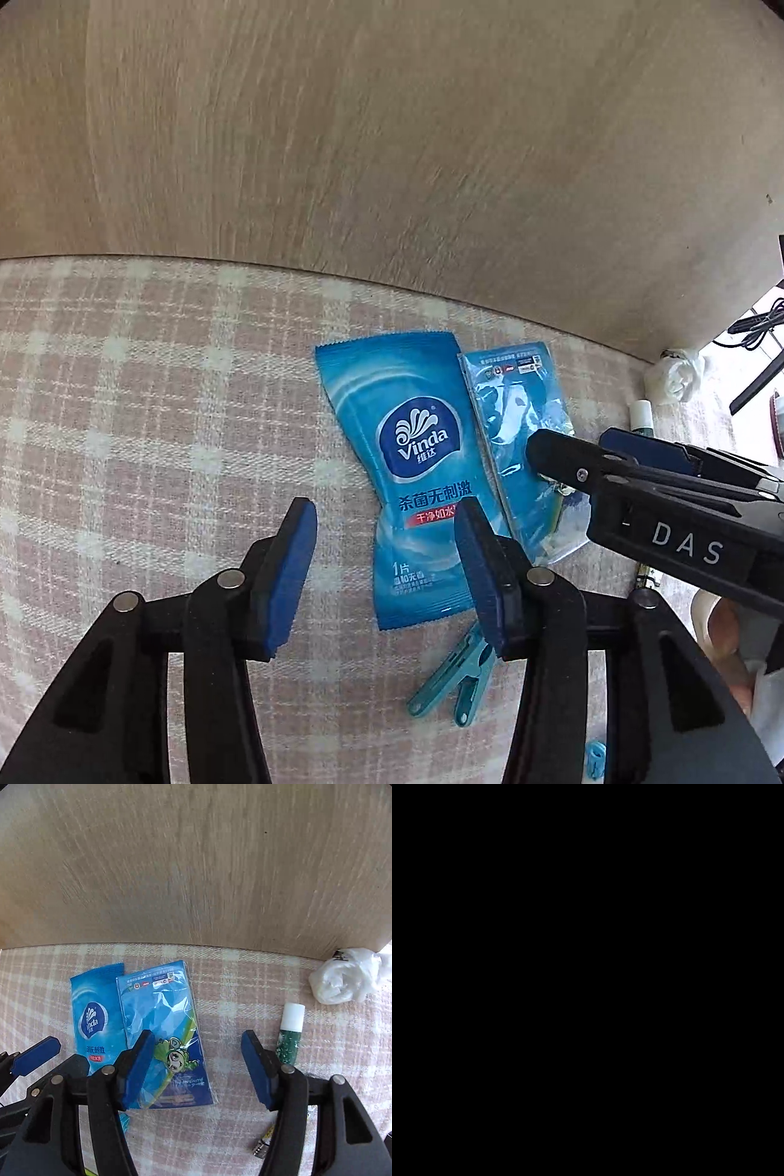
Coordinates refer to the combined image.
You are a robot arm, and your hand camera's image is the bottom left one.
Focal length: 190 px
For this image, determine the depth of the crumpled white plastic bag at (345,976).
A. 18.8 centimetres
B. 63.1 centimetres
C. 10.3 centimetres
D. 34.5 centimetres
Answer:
C. 10.3 centimetres
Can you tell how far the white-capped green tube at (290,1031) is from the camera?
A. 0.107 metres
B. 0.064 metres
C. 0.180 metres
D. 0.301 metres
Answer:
A. 0.107 metres
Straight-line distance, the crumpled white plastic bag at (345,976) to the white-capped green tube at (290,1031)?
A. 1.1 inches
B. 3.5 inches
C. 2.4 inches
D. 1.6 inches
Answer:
C. 2.4 inches
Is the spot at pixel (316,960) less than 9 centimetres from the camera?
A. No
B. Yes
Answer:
A. No
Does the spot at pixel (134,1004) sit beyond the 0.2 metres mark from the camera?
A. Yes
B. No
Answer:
B. No
